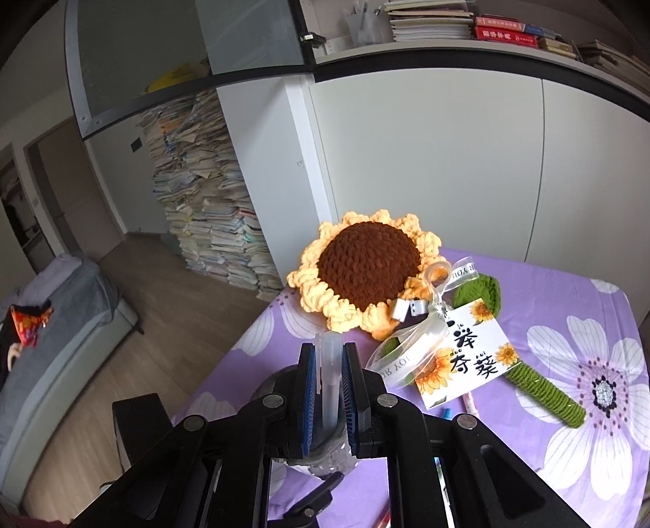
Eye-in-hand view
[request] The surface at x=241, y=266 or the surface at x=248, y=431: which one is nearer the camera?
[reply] the surface at x=248, y=431
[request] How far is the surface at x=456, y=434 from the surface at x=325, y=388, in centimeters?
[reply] 8.0 centimeters
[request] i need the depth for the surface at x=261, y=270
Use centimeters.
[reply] 110.5 centimeters
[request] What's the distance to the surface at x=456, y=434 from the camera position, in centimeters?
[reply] 5.6 centimeters
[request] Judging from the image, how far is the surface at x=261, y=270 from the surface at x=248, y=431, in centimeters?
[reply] 107.5 centimeters
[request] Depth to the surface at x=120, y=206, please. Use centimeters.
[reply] 257.4 centimeters
